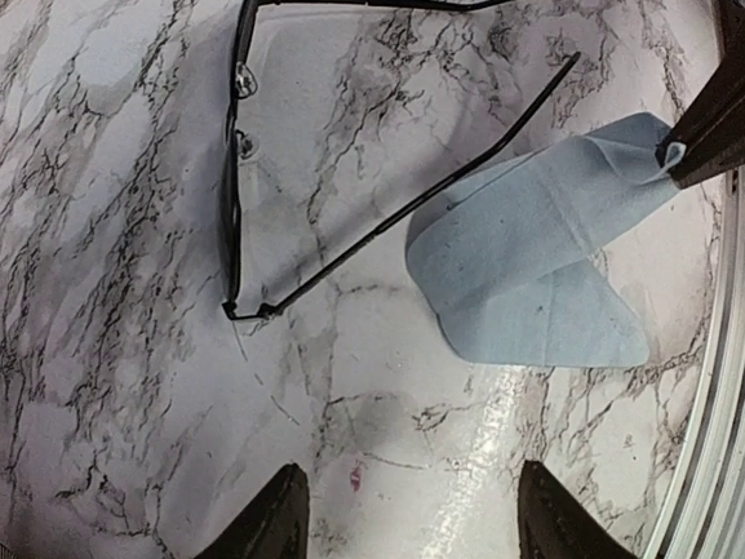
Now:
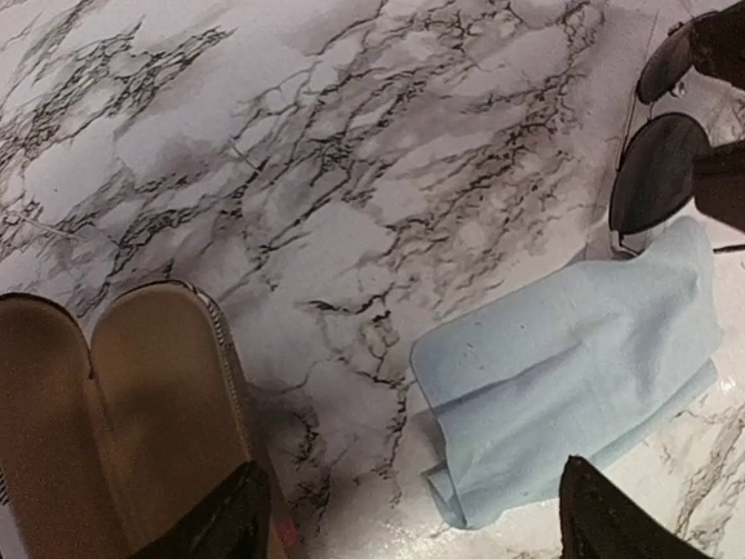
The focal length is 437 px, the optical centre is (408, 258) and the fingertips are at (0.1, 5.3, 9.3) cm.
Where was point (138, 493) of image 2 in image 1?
out of view
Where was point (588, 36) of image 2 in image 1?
[169, 81]
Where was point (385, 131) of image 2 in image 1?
[28, 316]
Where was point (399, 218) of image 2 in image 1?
[70, 392]
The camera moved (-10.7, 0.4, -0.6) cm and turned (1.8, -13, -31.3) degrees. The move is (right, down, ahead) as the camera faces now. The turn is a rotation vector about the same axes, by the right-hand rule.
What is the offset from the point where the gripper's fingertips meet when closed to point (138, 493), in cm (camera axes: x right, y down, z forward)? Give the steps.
In image 1: out of view, so can't triangulate
Depth ≈ 11.7 cm
Right of the camera ≈ -9.4 cm
Down from the camera ≈ 8.2 cm
Offset = (right, down, depth) - fingertips = (-9.4, 8.2, 11.7) - (0.1, 5.3, 9.3) = (-9.5, 2.9, 2.4) cm
Would the fingertips close on that exact spot? no
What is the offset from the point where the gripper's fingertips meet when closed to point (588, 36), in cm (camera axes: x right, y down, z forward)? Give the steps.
In image 1: (169, 81)
Lens distortion: too large to triangulate
Depth ≈ 19.4 cm
Right of the camera ≈ 9.3 cm
Down from the camera ≈ -11.5 cm
Offset = (right, down, depth) - fingertips = (9.3, -11.5, 19.4) - (0.1, 5.3, 9.3) = (9.2, -16.8, 10.1) cm
Would the fingertips close on that exact spot? no
